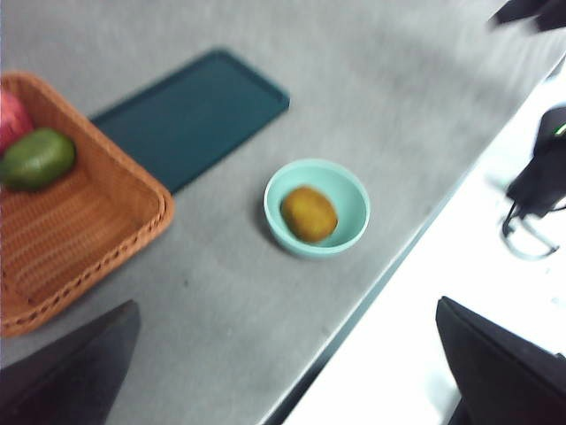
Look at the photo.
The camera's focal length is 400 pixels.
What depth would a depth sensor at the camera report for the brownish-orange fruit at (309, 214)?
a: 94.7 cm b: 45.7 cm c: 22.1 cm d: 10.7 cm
b
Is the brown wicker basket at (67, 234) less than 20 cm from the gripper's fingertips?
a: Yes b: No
b
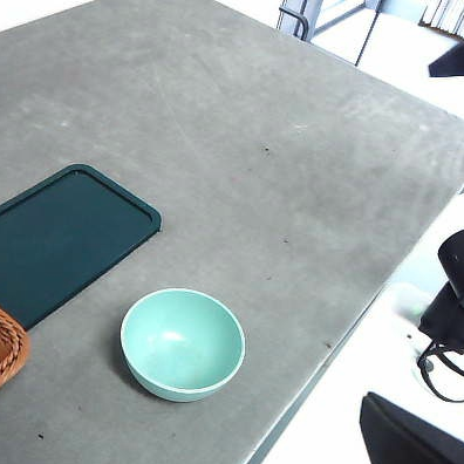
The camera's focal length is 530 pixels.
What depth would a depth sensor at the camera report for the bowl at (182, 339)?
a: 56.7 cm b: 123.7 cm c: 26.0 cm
a
